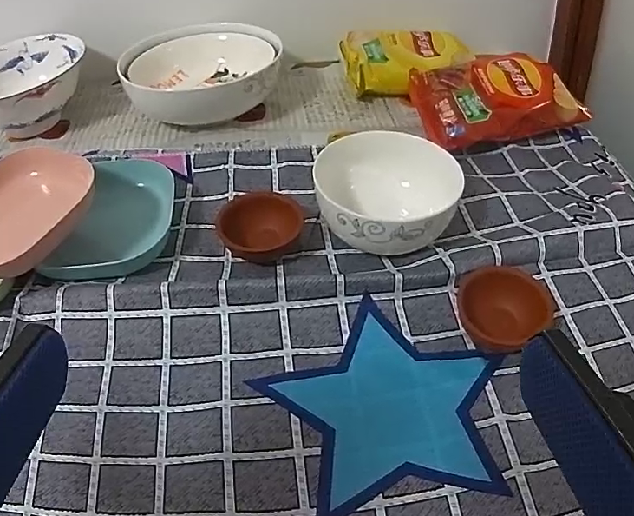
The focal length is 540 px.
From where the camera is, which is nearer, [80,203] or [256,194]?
[80,203]

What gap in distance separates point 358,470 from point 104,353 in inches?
7.69

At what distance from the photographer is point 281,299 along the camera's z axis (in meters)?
0.390

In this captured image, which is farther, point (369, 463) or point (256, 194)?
point (256, 194)

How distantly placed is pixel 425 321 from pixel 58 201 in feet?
1.041

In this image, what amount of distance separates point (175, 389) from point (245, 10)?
50.7 centimetres

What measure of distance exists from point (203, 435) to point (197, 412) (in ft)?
0.061

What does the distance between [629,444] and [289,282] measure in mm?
323

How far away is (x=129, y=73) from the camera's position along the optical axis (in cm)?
57.0

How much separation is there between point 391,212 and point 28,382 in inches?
15.24

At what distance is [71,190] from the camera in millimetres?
424

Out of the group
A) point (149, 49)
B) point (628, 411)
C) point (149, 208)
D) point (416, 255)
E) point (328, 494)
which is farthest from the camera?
point (149, 49)

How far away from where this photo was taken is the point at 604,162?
52.1cm

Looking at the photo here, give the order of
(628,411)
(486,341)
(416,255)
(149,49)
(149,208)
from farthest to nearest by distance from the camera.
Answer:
(149,49), (149,208), (416,255), (486,341), (628,411)

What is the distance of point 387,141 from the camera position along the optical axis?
464mm

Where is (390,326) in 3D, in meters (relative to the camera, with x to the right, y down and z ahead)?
(0.053, 0.050, 0.386)

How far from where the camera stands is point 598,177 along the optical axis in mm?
488

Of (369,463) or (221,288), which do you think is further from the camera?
(221,288)

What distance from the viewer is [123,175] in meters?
0.487

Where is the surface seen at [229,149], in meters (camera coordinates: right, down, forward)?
(-0.089, -0.108, 0.530)

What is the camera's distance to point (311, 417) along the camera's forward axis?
1.090 feet

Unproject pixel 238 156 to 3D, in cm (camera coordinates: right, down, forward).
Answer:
(-7.9, -10.0, 52.3)

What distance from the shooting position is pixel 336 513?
28.6 centimetres
